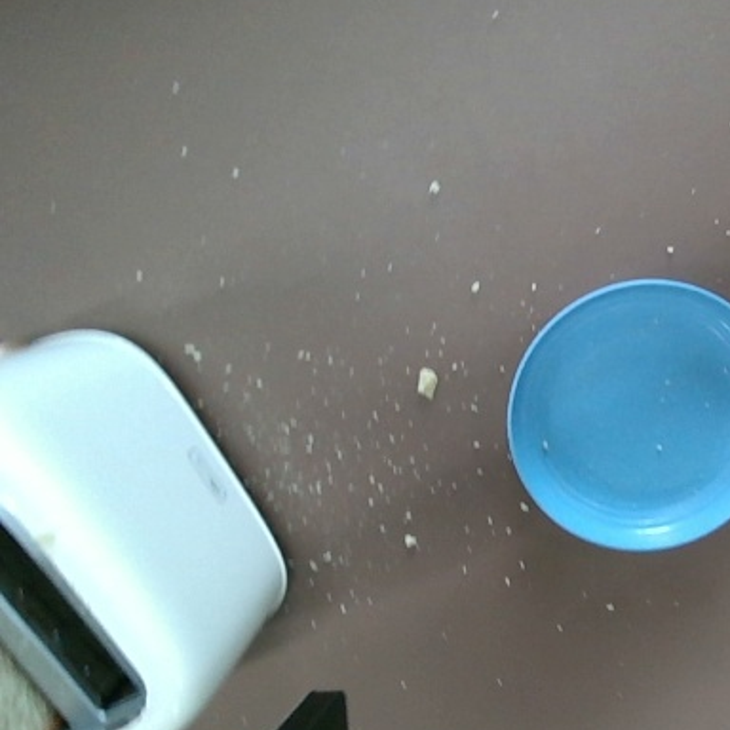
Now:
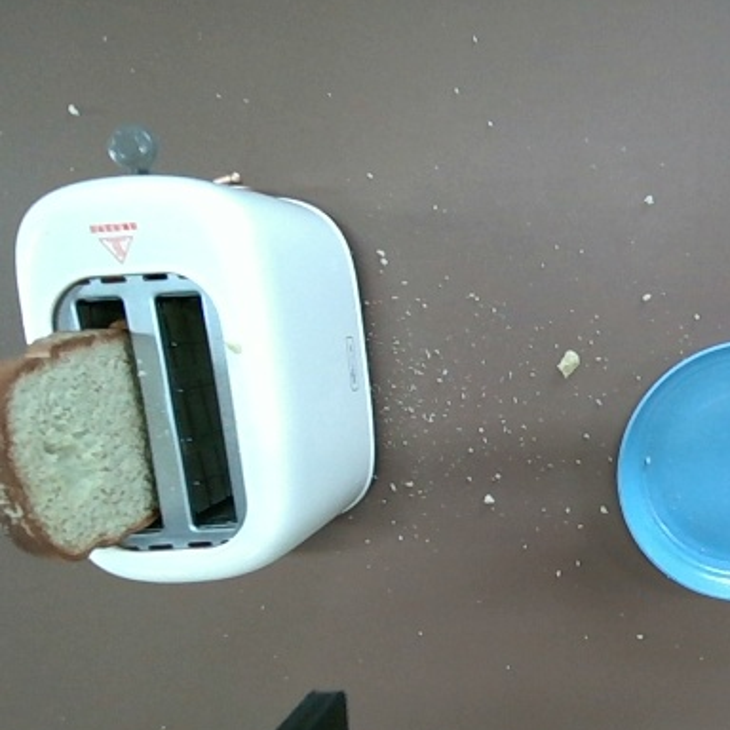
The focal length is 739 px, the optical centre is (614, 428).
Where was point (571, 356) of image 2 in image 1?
[426, 375]
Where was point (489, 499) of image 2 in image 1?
[410, 540]
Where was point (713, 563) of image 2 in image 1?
[650, 515]
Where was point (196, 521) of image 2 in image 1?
[104, 704]
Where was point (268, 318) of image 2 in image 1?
[70, 493]
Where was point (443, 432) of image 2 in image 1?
[336, 496]
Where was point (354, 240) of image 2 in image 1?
[156, 348]
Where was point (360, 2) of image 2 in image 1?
[34, 94]
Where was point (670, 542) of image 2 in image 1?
[599, 513]
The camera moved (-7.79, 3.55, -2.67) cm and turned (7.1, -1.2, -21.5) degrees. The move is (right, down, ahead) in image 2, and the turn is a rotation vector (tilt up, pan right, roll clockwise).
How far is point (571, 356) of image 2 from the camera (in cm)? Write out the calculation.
Match in image 1: (426, 375)
Lens distortion: small
Corrected for the turn = (426, 375) rotated by (-7.1, 1.2, 21.5) degrees = (458, 403)
Parallax in x = 458 - 571 = -113 px
Pixels from centre = 458 - 614 = -156 px
Depth = (focal length * move right - pixels from centre * move ahead) / parallax = (739 * (-7.79) - (-156) * (-2.67)) / (-113) = (-5756.81 - 416.52) / (-113) = -6173.33 / (-113) = 54.6 cm
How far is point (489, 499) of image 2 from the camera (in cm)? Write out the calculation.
Match in image 1: (410, 540)
Lens distortion: small
Corrected for the turn = (410, 540) rotated by (-7.1, 1.2, 21.5) degrees = (378, 551)
Parallax in x = 378 - 489 = -111 px
Pixels from centre = 378 - 614 = -236 px
Depth = (focal length * move right - pixels from centre * move ahead) / parallax = (739 * (-7.79) - (-236) * (-2.67)) / (-111) = (-5756.81 - 630.12) / (-111) = -6386.93 / (-111) = 57.5 cm
